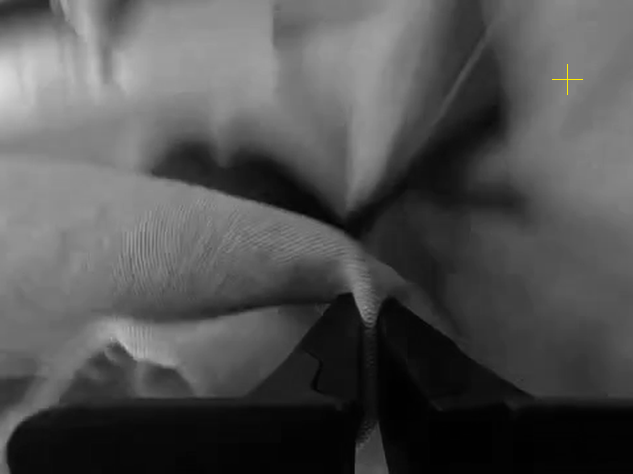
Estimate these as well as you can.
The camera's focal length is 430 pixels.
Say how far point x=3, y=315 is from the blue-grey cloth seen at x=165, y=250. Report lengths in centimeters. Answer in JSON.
{"estimate_cm": 5.9}

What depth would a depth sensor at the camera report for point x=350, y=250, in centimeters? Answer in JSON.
{"estimate_cm": 10.8}

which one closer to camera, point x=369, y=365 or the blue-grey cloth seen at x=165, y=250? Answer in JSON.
{"estimate": "point x=369, y=365"}

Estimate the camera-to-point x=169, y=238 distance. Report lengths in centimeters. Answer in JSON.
{"estimate_cm": 11.5}

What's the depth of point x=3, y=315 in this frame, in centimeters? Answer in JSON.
{"estimate_cm": 12.9}

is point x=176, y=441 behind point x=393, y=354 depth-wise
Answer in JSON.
{"estimate": false}

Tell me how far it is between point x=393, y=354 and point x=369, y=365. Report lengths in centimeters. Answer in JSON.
{"estimate_cm": 1.7}

